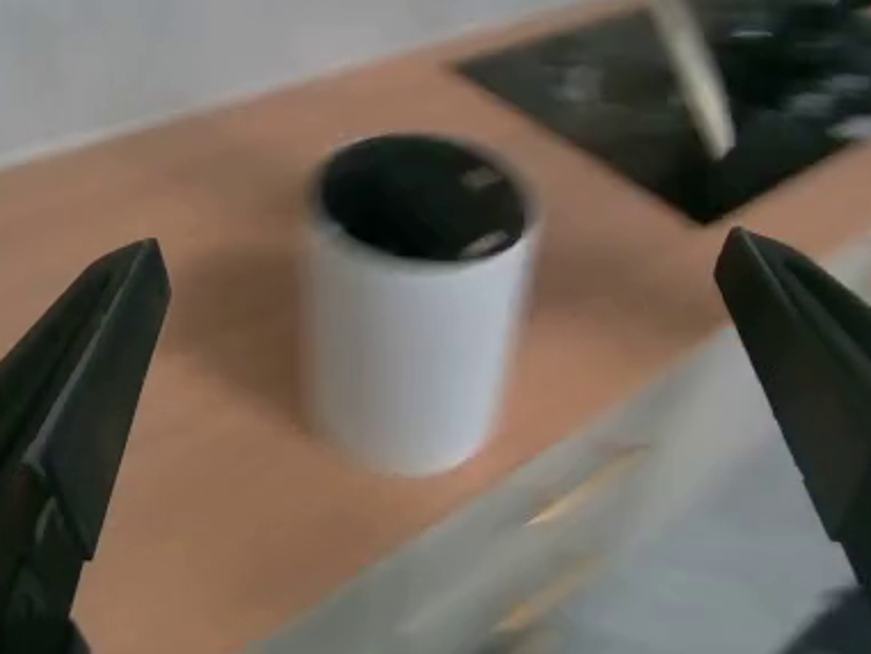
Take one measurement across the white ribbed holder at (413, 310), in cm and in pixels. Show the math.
True span ≈ 12.9 cm
Edges: (307, 298), (519, 322)
Apparent span = √((519 - 307)² + (322 - 298)²) = 213 px
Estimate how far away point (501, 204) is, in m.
0.459
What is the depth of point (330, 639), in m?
0.559
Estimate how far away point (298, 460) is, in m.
0.541
